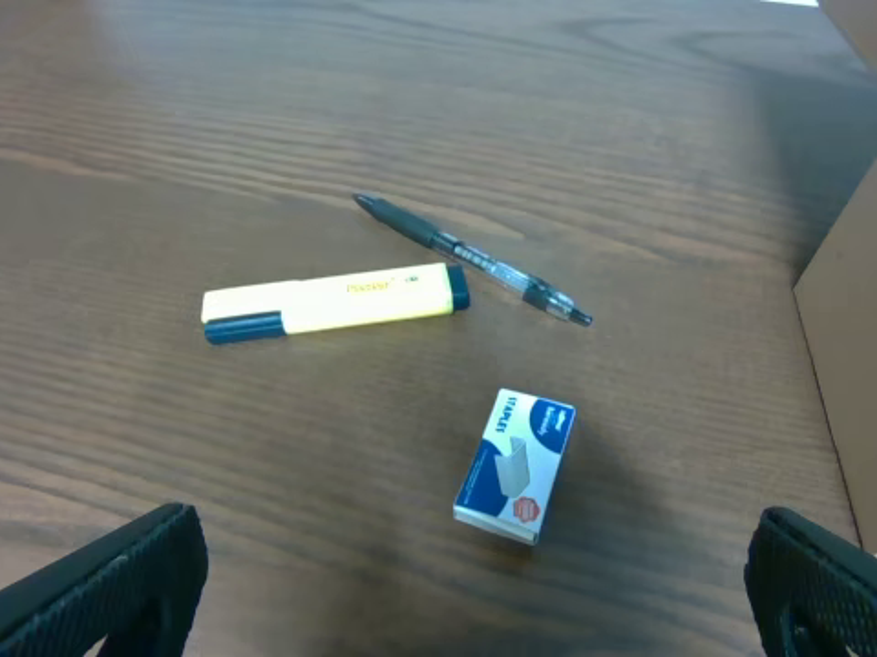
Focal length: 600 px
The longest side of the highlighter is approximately 116 millimeters.
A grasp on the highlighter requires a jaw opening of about 22 millimeters.
